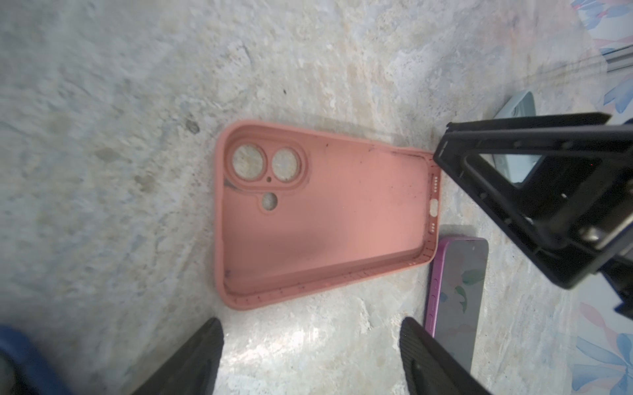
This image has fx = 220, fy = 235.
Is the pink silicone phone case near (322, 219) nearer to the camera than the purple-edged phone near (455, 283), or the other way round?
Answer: the pink silicone phone case
